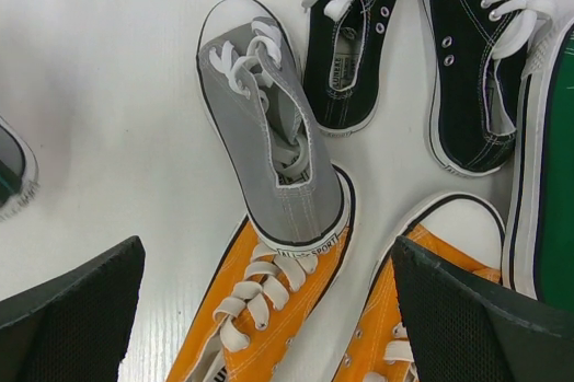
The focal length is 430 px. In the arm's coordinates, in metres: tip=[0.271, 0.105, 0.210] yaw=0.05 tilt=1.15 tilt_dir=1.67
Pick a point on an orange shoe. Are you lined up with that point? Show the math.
Orange shoe: pixel (264, 292)
Going straight down, the gripper lands at: (293, 278)
Gap right in the picture ≈ -0.019 m
Gap up in the picture ≈ -0.009 m
Picture right, in the arm's axes = (cos(yaw), sin(yaw)) = (cos(0.05), sin(0.05)) = (0.999, 0.050)
Picture up, in the arm's axes = (-sin(yaw), cos(yaw)) = (-0.050, 0.999)
Move = gap right × picture right + gap up × picture up = -0.019 × (0.999, 0.050) + (-0.009) × (-0.050, 0.999) = (-0.019, -0.010) m
Target = tip + move = (0.271, 0.105) + (-0.019, -0.010) = (0.252, 0.095) m
Length of the move = √((-0.019)² + (-0.010)²) = 0.021 m
Lined up (within 0.02 m)? 0.021 ≥ 0.02, so no
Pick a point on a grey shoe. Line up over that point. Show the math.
Grey shoe: pixel (296, 194)
Going straight down, the gripper lands at: (293, 278)
Gap right in the picture ≈ 0.007 m
Gap up in the picture ≈ 0.039 m
Picture right, in the arm's axes = (cos(yaw), sin(yaw)) = (cos(0.05), sin(0.05)) = (0.999, 0.050)
Picture up, in the arm's axes = (-sin(yaw), cos(yaw)) = (-0.050, 0.999)
Move = gap right × picture right + gap up × picture up = 0.007 × (0.999, 0.050) + 0.039 × (-0.050, 0.999) = (0.005, 0.039) m
Target = tip + move = (0.271, 0.105) + (0.005, 0.039) = (0.276, 0.144) m
Length of the move = √(0.005² + 0.039²) = 0.039 m
Lined up before moving (within 0.02 m)? 0.039 ≥ 0.02, so no
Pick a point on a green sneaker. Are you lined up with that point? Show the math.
Green sneaker: pixel (563, 254)
Going straight down, the gripper lands at: (293, 278)
Gap right in the picture ≈ 0.170 m
Gap up in the picture ≈ 0.012 m
Picture right, in the arm's axes = (cos(yaw), sin(yaw)) = (cos(0.05), sin(0.05)) = (0.999, 0.050)
Picture up, in the arm's axes = (-sin(yaw), cos(yaw)) = (-0.050, 0.999)
Move = gap right × picture right + gap up × picture up = 0.170 × (0.999, 0.050) + 0.012 × (-0.050, 0.999) = (0.169, 0.020) m
Target = tip + move = (0.271, 0.105) + (0.169, 0.020) = (0.440, 0.125) m
Length of the move = √(0.169² + 0.020²) = 0.170 m
Lined up (within 0.02 m)? 0.170 ≥ 0.02, so no
